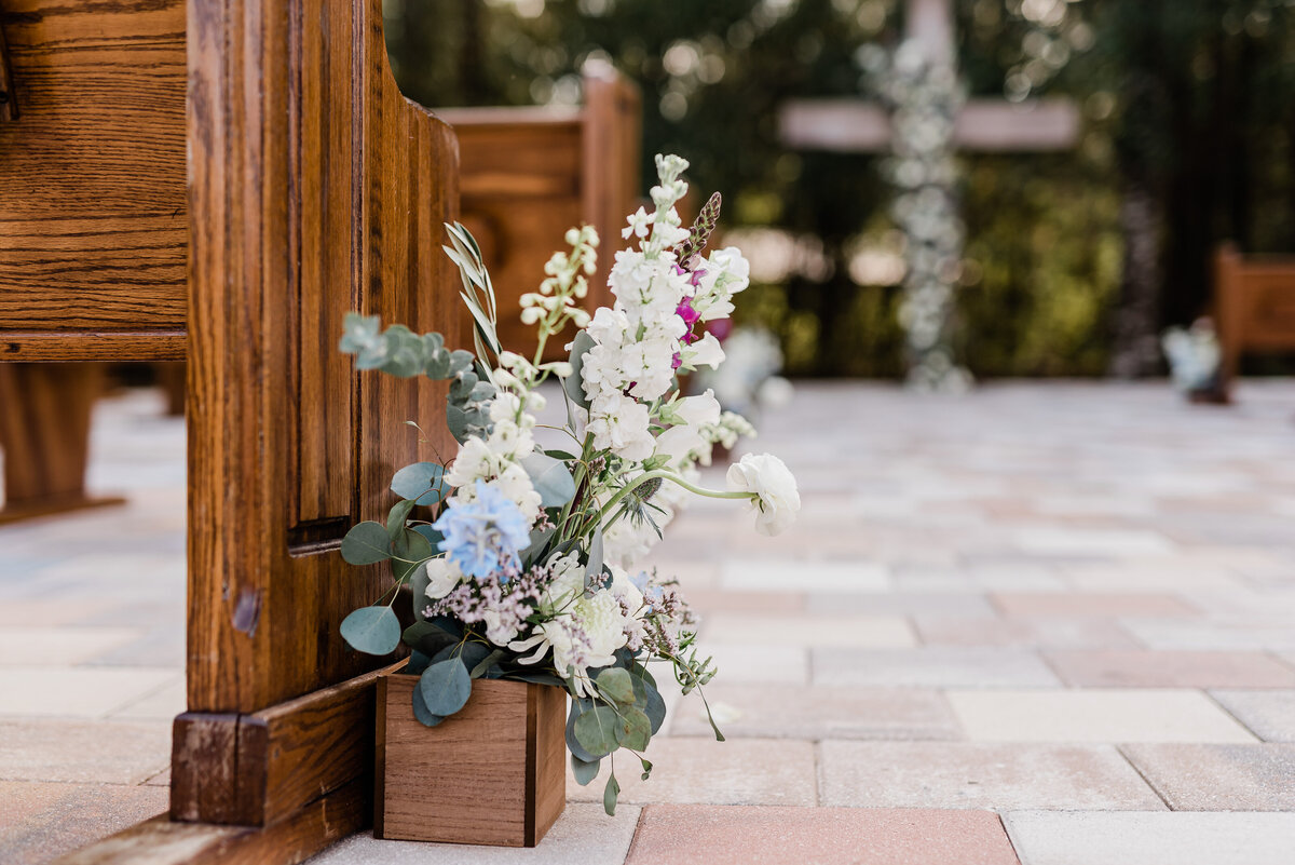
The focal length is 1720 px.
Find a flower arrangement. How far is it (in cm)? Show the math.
Location: (578, 504)
Endpoints: (439, 721), (656, 157)
Size in pixels = √((656 - 439)² + (721 - 157)²) = 604 px
Real size ≈ 45.5 cm
Distance from the camera = focal length × real size / size in pixels = 1720 × 45.5 / 604 = 129.6 cm
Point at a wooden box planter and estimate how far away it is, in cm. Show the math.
Location: (472, 766)
Endpoints: (375, 778), (564, 753)
Size in pixels = √((564 - 375)² + (778 - 753)²) = 191 px
Real size ≈ 14.3 cm
Distance from the camera = focal length × real size / size in pixels = 1720 × 14.3 / 191 = 128.8 cm
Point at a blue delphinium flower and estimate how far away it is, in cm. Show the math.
Location: (485, 532)
Endpoints: (440, 541), (529, 526)
Size in pixels = √((529 - 440)² + (541 - 526)²) = 90 px
Real size ≈ 6.2 cm
Distance from the camera = focal length × real size / size in pixels = 1720 × 6.2 / 90 = 118.5 cm
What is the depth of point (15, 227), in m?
1.321
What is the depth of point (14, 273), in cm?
132.5
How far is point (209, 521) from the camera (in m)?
1.203
